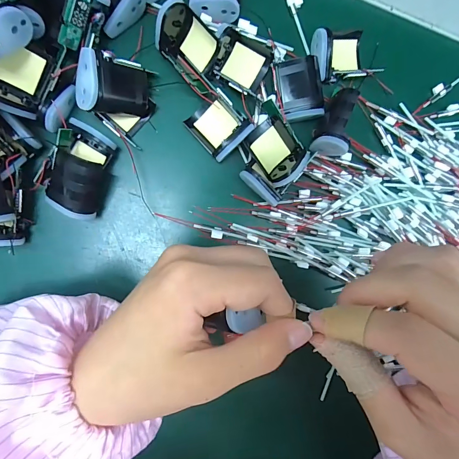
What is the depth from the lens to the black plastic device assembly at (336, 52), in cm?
24.2
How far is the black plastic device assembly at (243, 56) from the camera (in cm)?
23.6
